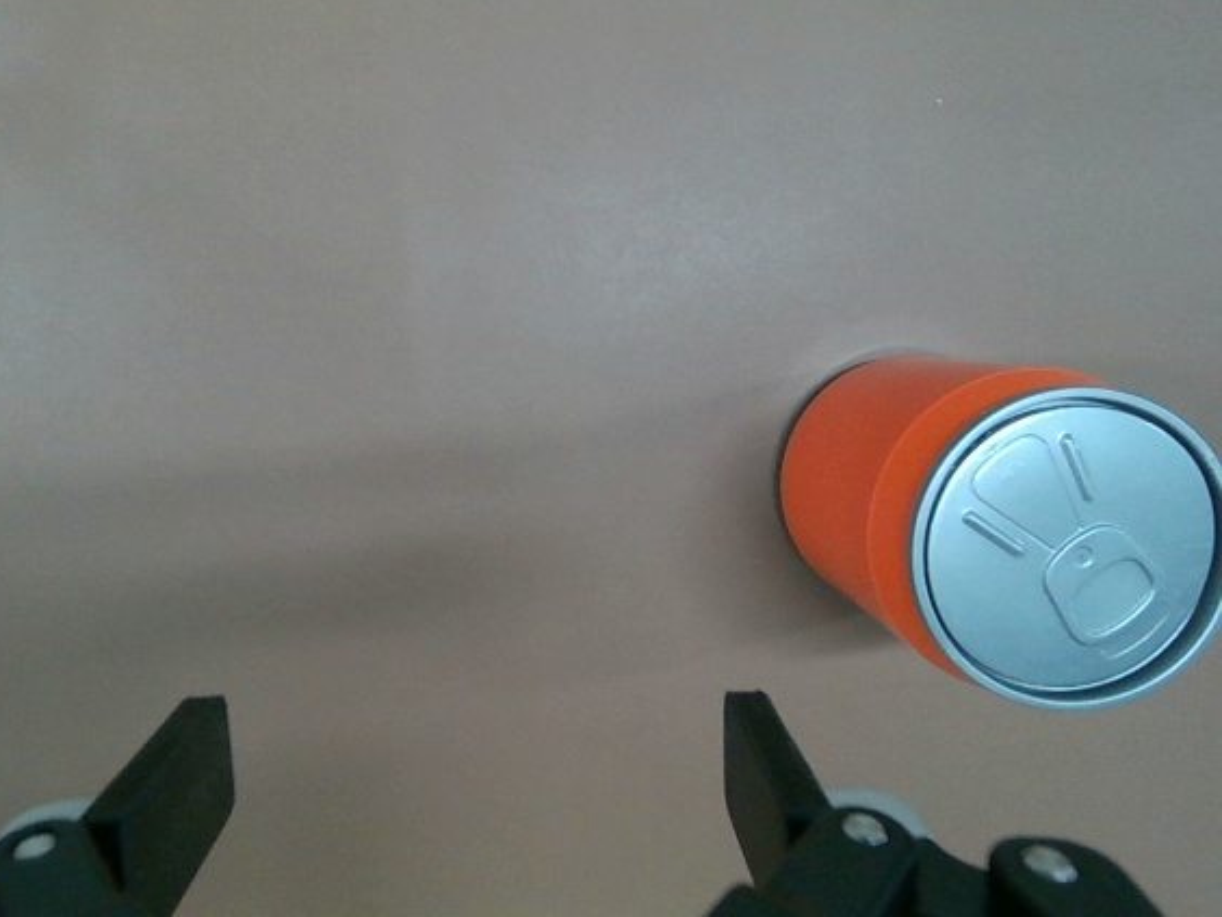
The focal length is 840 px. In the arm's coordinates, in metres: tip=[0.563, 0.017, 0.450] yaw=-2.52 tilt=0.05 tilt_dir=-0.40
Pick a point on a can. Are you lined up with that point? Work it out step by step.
Can: pixel (1021, 517)
Spot straight below the gripper: (531, 438)
Offset right in the picture ≈ 0.248 m
Offset up in the picture ≈ -0.020 m
Picture right, in the arm's axes = (cos(yaw), sin(yaw)) = (cos(-2.52), sin(-2.52)) = (-0.813, -0.582)
Picture up, in the arm's axes = (-sin(yaw), cos(yaw)) = (0.582, -0.813)
Move = offset right × picture right + offset up × picture up = 0.248 × (-0.813, -0.582) + (-0.020) × (0.582, -0.813) = (-0.213, -0.128) m
Goal = tip + move = (0.563, 0.017) + (-0.213, -0.128) = (0.350, -0.111) m
Length of the move = √((-0.213)² + (-0.128)²) = 0.249 m
Lined up (within 0.02 m)? 0.249 ≥ 0.02, so no
